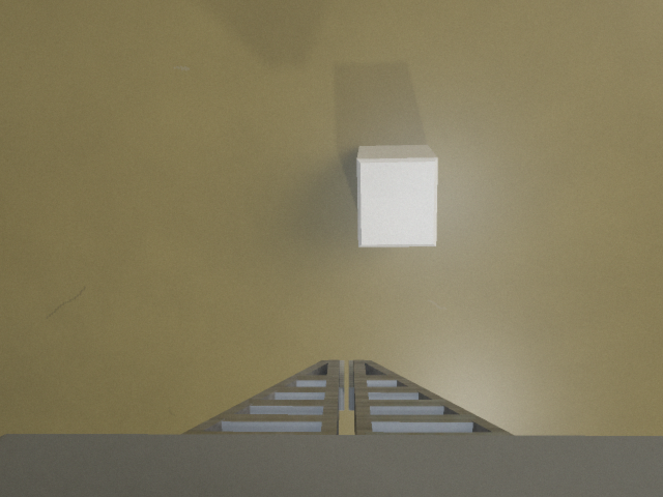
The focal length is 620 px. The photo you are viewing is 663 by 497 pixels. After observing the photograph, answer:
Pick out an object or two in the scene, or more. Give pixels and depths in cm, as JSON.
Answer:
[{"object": "block", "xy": [397, 196], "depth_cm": 21.1}]

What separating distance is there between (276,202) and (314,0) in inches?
3.16

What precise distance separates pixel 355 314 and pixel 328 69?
0.10m

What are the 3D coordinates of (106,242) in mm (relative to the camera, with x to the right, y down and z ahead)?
(-97, -2, 268)

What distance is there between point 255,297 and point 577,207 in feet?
0.46

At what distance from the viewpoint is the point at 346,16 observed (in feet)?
0.78

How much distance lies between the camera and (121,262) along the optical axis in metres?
0.27

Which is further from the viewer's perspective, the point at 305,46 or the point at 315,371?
the point at 305,46

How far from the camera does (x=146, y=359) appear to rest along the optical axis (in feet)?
0.93

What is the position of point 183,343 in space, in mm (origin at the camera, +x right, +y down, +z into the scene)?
(-66, 43, 279)

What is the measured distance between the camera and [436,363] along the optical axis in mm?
273

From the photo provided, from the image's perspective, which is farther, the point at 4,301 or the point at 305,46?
the point at 4,301

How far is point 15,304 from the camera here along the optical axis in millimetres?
279

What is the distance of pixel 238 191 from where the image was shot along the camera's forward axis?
0.847ft

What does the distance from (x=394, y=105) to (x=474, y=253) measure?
7.0 centimetres

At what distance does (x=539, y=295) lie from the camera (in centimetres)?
26.2

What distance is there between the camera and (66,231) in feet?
0.88

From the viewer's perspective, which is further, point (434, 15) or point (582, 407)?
point (582, 407)
